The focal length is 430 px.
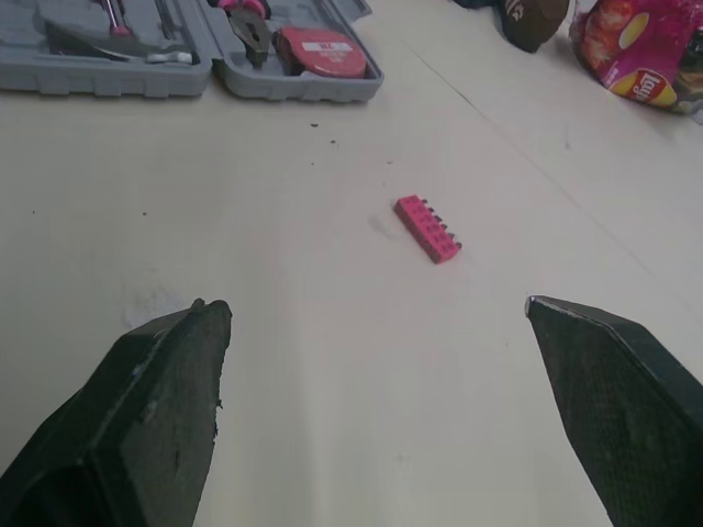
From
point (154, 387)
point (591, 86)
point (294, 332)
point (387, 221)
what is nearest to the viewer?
point (154, 387)

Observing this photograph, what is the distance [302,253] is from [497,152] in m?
0.209

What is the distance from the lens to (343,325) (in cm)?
19.5

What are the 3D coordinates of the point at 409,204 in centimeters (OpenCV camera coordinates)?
(3.4, -3.7, 25.5)

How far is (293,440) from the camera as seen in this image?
159mm

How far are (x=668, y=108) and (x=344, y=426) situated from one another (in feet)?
2.146

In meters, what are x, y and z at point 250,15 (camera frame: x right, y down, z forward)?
(-0.071, -0.179, 0.304)

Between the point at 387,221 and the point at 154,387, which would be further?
the point at 387,221

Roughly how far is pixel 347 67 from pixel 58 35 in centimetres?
17.1

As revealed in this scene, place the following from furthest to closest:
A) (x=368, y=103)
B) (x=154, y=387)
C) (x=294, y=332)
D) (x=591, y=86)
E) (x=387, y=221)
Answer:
(x=591, y=86) → (x=368, y=103) → (x=387, y=221) → (x=294, y=332) → (x=154, y=387)

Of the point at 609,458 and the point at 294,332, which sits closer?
the point at 609,458

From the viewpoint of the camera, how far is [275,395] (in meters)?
0.166

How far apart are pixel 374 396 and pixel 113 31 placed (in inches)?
9.82

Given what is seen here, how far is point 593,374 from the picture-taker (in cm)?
7.5

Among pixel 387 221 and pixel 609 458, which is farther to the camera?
pixel 387 221

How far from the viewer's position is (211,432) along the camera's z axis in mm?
86

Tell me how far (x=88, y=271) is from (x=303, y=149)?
137 millimetres

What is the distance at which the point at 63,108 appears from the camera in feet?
0.714

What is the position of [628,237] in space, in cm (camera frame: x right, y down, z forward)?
(21.9, -2.3, 33.4)

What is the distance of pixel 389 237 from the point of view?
0.240 metres

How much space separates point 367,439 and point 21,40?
0.263 meters

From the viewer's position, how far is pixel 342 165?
0.263 meters

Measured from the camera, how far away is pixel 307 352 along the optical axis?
18.1 centimetres
